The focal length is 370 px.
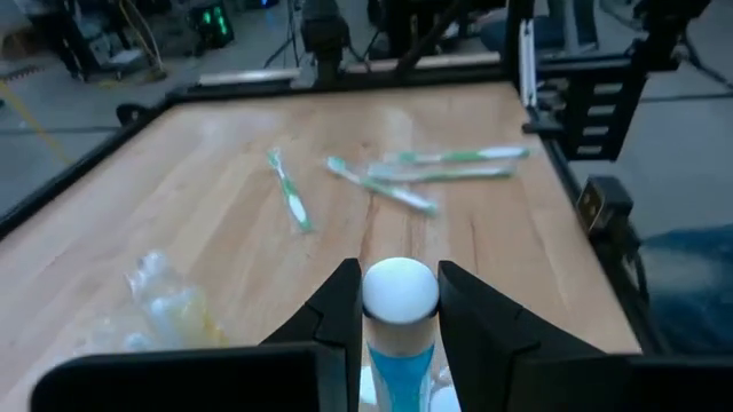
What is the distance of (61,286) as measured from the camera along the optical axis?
407 mm

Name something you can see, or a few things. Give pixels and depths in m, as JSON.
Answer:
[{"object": "small blue tube", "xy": [400, 332], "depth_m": 0.100}]

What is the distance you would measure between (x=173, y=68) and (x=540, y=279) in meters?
4.749

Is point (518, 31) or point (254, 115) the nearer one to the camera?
point (518, 31)

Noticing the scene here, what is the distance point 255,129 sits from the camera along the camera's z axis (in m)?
0.668

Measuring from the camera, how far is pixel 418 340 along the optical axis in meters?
0.104

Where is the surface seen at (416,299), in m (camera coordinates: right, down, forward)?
(0.013, 0.025, 0.102)

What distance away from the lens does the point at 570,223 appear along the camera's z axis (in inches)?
15.56

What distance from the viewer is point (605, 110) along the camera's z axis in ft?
2.320

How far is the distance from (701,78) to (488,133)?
2840 millimetres

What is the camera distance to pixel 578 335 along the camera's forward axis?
29.7 centimetres

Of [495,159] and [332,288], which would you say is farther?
[495,159]

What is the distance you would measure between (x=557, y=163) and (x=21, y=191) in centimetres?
305.9

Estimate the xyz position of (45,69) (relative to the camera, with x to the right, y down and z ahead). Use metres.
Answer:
(-4.084, -1.772, 4.620)

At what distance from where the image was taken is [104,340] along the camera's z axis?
0.344 m

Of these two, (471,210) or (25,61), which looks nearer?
(471,210)

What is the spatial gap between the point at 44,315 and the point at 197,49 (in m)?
4.887

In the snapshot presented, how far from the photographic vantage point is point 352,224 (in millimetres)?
434
